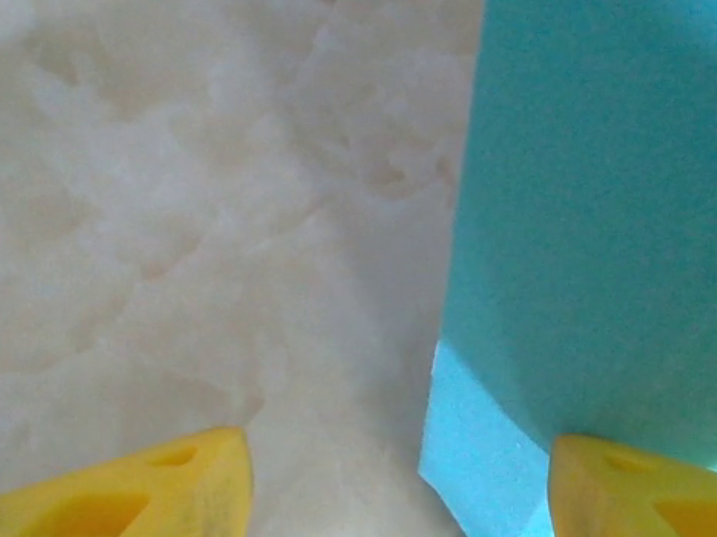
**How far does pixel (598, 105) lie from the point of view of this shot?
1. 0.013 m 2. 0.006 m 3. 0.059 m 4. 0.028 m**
3

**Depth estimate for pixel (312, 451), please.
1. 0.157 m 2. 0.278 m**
1

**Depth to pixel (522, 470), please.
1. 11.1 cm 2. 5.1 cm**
1

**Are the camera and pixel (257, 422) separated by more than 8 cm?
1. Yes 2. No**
1

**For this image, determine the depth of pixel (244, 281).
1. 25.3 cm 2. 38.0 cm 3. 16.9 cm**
3

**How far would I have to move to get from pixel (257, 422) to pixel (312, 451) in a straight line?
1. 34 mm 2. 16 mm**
2

